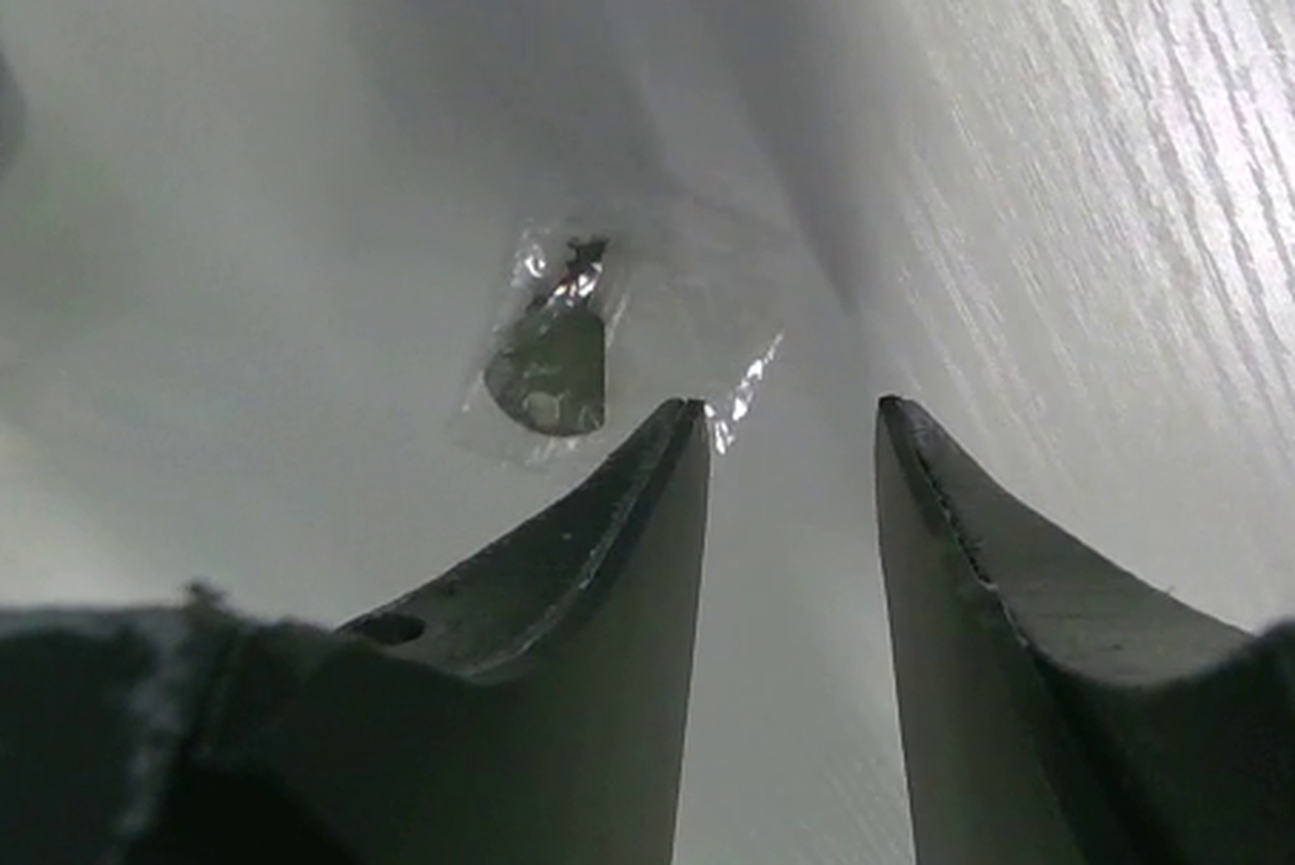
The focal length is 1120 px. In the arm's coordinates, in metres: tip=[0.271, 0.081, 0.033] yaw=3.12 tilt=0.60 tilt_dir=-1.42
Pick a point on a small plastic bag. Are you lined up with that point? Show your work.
Small plastic bag: pixel (643, 301)
Going straight down, the gripper lands at: (803, 378)
Gap right in the image ≈ -0.024 m
Gap up in the image ≈ 0.011 m
Image right, in the arm's axes = (cos(yaw), sin(yaw)) = (cos(3.12), sin(3.12)) = (-1.000, 0.022)
Image up, in the arm's axes = (-sin(yaw), cos(yaw)) = (-0.022, -1.000)
Move = gap right · image right + gap up · image up = -0.024 · (-1.000, 0.022) + 0.011 · (-0.022, -1.000) = (0.024, -0.012) m
Target = tip + move = (0.271, 0.081) + (0.024, -0.012) = (0.295, 0.069) m
Distance to move = √(0.024² + (-0.012)²) = 0.027 m
Lined up (within 0.02 m)? 0.027 ≥ 0.02, so no
